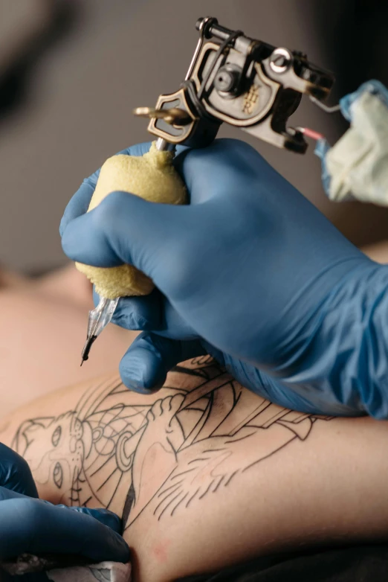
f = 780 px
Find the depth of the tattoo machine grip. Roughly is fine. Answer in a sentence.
The tattoo machine grip is at a depth of 375 mm.
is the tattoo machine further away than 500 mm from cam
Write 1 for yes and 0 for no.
0
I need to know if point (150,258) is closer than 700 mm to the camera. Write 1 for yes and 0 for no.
1
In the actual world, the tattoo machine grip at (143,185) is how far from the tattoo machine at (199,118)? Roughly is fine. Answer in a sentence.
The vector from the tattoo machine grip at (143,185) to the tattoo machine at (199,118) has a length of 42 mm.
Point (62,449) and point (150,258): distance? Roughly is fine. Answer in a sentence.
The actual distance between point (62,449) and point (150,258) is close to 183 mm.
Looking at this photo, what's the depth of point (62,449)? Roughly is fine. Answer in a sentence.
Point (62,449) appears at a camera distance of 485 mm.
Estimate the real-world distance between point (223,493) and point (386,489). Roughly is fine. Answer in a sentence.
Between point (223,493) and point (386,489), the distance is 81 mm.
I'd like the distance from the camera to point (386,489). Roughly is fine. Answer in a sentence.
The camera sees point (386,489) at a depth of 361 mm.
